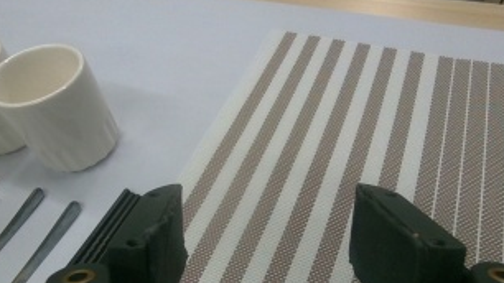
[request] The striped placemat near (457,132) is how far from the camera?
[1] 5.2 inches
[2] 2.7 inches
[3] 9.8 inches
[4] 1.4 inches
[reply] [3] 9.8 inches
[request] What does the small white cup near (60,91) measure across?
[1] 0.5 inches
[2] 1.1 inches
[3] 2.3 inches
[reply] [3] 2.3 inches
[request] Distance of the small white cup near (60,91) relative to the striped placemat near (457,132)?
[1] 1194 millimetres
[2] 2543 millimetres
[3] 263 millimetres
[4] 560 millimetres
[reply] [3] 263 millimetres
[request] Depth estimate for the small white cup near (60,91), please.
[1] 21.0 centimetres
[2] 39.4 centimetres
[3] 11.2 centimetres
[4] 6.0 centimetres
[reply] [1] 21.0 centimetres
